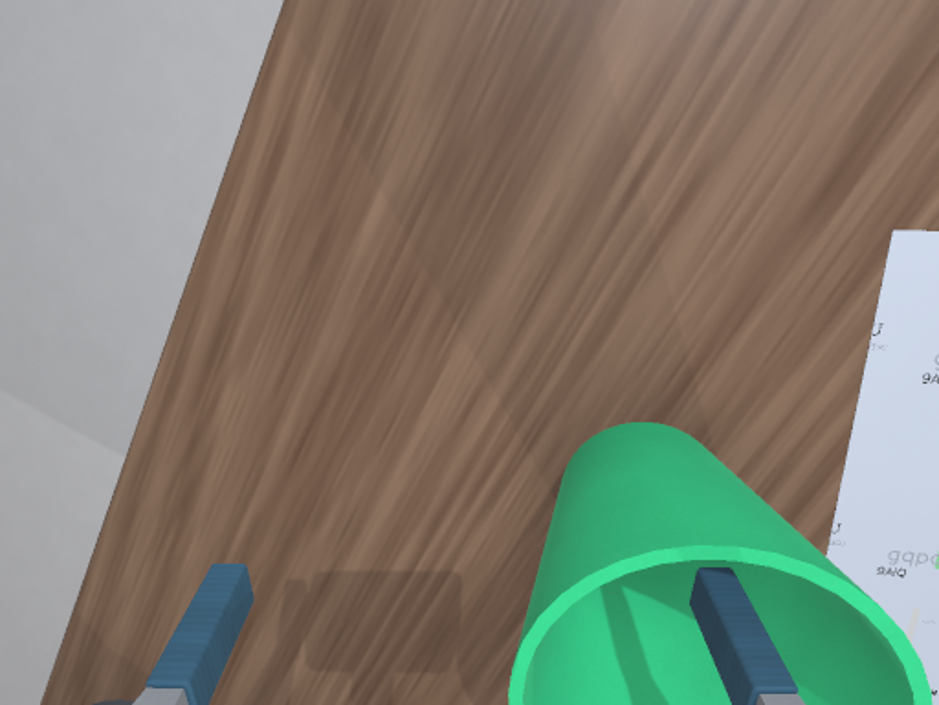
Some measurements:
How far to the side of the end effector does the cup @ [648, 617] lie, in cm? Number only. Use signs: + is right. 5.7
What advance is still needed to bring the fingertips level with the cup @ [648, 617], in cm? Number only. 3.6
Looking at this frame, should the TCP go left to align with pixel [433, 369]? Yes
